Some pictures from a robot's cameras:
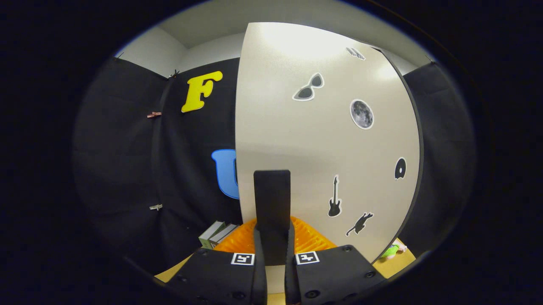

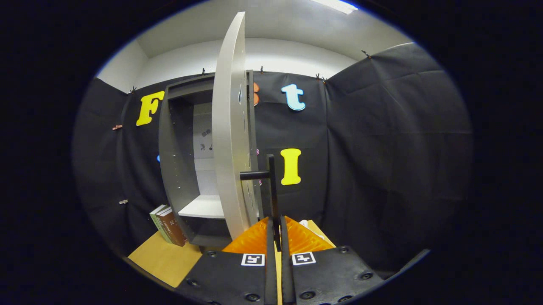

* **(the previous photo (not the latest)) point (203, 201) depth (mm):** 696
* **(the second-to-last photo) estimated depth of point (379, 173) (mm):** 162
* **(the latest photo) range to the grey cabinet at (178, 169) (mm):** 525
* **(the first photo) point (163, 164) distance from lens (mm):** 717
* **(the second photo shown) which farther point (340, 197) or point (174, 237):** point (340, 197)
